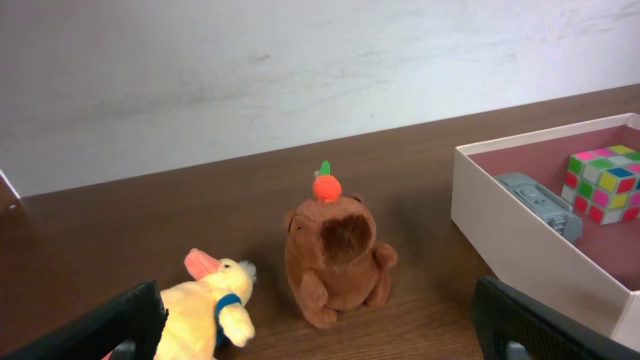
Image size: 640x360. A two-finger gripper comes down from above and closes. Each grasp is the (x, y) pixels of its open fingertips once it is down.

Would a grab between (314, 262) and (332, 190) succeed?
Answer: Yes

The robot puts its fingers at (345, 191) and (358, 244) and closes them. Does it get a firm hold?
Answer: Yes

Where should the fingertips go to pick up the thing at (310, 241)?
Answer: [[291, 204], [384, 234]]

